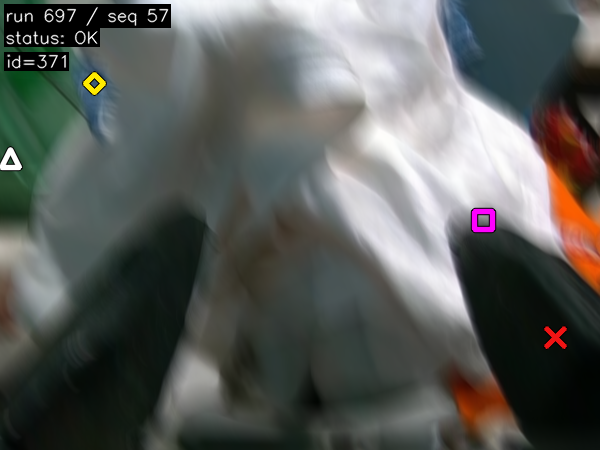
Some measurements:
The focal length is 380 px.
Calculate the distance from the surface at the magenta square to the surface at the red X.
As the crow flies, the surface at the magenta square to the surface at the red X is 3.7 cm.
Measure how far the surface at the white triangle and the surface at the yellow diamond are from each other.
The straight-line distance between the surface at the white triangle and the surface at the yellow diamond is 65.7 cm.
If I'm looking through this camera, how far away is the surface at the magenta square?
The surface at the magenta square appears at a camera distance of 9.6 cm.
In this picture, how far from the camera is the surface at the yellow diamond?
The surface at the yellow diamond is at a depth of 26.8 cm.
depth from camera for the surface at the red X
As far as I can tell, the surface at the red X is 6.4 cm from the camera.
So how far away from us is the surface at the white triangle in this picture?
The surface at the white triangle appears at a camera distance of 75.2 cm.
